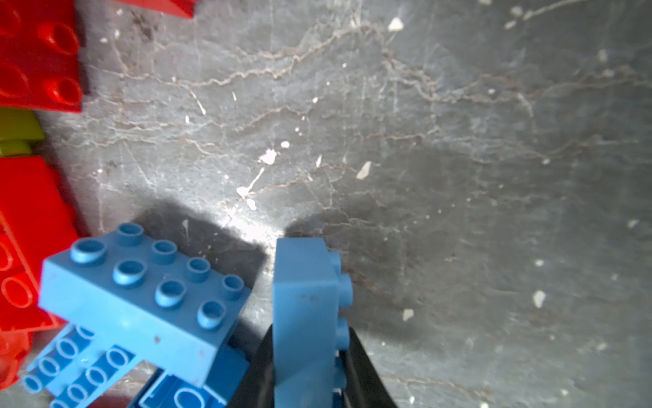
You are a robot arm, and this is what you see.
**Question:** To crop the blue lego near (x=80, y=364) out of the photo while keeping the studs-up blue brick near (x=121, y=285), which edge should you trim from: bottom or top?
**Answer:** bottom

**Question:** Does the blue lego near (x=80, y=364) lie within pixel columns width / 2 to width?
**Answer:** no

